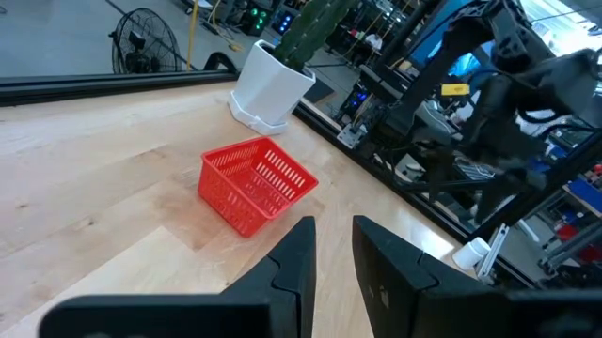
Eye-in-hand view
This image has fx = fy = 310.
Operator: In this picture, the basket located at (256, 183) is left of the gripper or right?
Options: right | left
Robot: left
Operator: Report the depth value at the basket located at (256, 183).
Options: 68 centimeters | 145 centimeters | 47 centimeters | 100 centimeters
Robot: 47 centimeters
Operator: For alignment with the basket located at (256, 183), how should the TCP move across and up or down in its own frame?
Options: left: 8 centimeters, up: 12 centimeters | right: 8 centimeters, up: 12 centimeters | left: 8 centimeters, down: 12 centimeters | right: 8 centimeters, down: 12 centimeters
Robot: left: 8 centimeters, down: 12 centimeters
